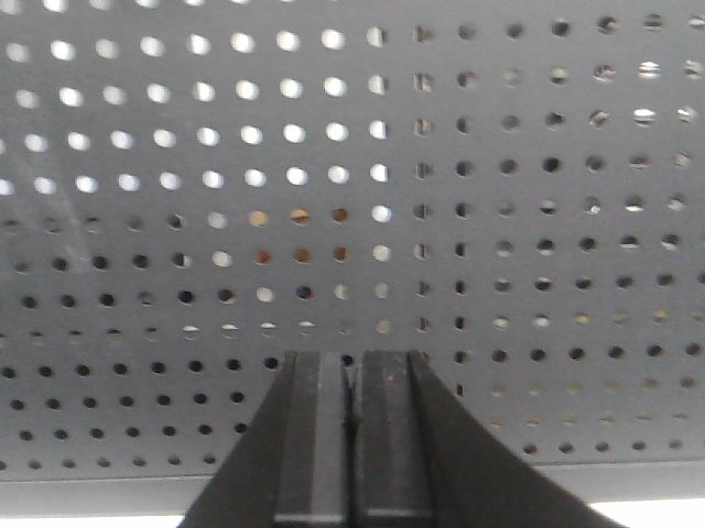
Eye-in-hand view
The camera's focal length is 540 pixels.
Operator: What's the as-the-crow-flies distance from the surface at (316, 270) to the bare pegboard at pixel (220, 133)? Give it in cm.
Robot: 6.3 centimetres
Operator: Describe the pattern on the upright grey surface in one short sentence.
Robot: It is covered with a regular grid of holes.
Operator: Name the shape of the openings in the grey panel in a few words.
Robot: Small and round
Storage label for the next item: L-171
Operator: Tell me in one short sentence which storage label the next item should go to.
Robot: The next item should go to L-171.
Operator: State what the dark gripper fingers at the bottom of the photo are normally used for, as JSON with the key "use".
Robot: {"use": "grasping and holding objects"}
